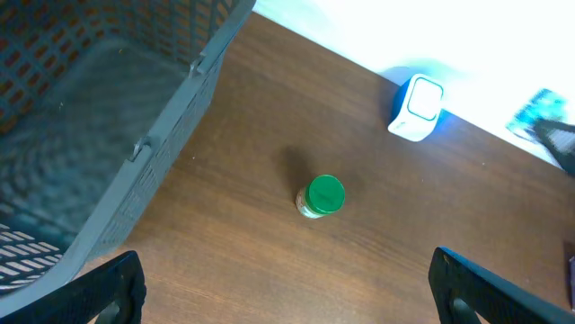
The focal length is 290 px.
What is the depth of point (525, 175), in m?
0.769
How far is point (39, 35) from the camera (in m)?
0.434
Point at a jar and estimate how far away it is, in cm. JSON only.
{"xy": [320, 198], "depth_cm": 49.1}
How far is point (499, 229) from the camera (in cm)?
69.0
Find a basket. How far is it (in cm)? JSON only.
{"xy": [110, 62], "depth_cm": 54.6}
